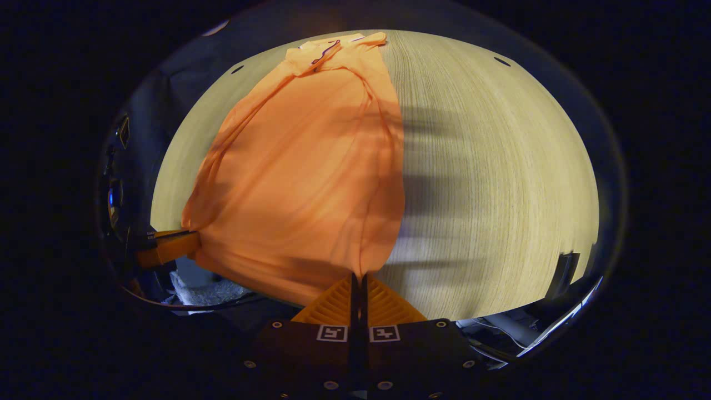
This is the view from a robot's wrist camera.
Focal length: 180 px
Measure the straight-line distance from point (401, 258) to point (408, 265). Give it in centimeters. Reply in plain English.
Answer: I get 0.9 centimeters.
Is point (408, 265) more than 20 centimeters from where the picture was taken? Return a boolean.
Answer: false
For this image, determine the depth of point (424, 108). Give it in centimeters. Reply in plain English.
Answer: 16.0 centimeters or so.
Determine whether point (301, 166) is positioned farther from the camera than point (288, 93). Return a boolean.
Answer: false
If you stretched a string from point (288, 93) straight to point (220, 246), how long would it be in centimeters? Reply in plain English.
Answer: Around 24.0 centimeters, point to point.
